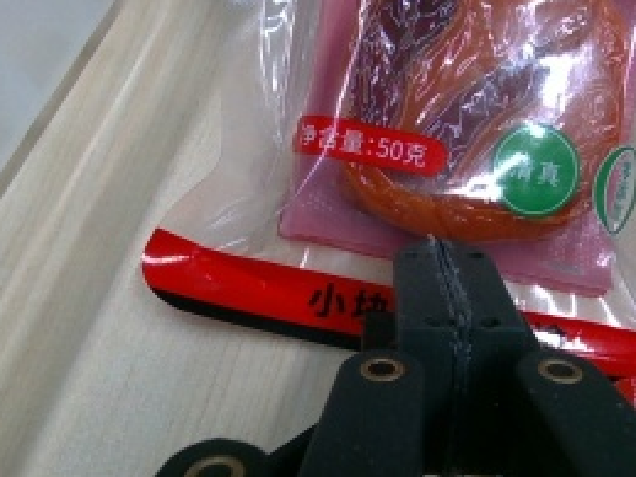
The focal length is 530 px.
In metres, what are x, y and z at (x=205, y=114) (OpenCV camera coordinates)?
(-0.026, -0.029, 0.131)

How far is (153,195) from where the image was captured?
0.403ft

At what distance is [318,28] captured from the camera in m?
0.106

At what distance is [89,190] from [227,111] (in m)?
0.035

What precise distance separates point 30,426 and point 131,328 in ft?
0.079

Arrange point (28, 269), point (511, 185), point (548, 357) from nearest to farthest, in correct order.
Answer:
point (548, 357) < point (511, 185) < point (28, 269)

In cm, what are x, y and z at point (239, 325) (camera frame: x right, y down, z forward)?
(-1.6, 1.8, 11.2)

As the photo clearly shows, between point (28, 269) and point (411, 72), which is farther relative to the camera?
point (28, 269)

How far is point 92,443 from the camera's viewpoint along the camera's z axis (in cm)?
10.4

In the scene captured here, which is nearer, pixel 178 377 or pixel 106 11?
pixel 178 377

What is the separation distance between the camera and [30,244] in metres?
0.119

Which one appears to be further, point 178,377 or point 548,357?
point 178,377

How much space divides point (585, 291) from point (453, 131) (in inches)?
1.52

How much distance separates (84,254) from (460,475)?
0.285 feet

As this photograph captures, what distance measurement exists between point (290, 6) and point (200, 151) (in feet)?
0.124

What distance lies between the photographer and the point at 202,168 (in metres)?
0.125

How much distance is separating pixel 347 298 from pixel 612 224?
51 mm

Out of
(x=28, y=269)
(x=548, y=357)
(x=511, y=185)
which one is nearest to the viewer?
(x=548, y=357)

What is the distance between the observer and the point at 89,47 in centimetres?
13.4

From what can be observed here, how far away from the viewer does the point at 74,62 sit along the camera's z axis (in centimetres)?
13.1

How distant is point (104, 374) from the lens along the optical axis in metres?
0.108

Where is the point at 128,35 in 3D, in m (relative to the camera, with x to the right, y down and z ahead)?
(-0.046, -0.050, 0.140)

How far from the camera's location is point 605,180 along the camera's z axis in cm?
9.1
